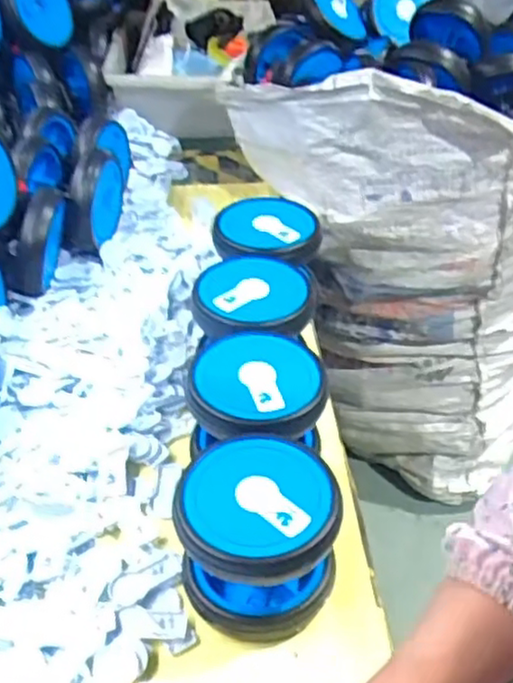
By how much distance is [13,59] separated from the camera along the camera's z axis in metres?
1.24

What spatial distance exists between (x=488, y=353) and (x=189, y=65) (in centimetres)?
78.1

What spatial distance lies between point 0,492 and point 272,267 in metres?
0.37

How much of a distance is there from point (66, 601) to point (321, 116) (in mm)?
698

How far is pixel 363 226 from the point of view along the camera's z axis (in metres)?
1.03

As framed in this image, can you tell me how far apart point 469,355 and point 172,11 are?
964mm

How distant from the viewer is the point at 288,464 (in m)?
0.58

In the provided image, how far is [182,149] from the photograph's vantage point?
4.281ft

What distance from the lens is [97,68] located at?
1301 mm

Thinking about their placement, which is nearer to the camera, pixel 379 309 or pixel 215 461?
pixel 215 461

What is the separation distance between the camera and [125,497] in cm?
68.7

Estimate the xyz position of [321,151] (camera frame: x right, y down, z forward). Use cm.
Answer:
(9.3, -26.9, 100.3)

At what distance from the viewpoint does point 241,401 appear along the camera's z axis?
0.64 meters

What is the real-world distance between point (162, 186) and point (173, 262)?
26.1 cm

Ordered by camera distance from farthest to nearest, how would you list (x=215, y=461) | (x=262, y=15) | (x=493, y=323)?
(x=262, y=15), (x=493, y=323), (x=215, y=461)

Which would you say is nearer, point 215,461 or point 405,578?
point 215,461

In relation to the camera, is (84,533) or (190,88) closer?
(84,533)

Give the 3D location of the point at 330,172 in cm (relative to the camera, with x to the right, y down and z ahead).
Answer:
(10.6, -24.1, 101.3)

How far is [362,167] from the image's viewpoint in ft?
3.26

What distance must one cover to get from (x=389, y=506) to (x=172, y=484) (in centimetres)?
95.0

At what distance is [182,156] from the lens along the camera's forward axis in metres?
1.29

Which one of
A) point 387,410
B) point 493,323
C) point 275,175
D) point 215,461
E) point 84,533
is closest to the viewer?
point 215,461

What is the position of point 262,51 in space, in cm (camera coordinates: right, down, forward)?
(1.0, -45.8, 113.7)
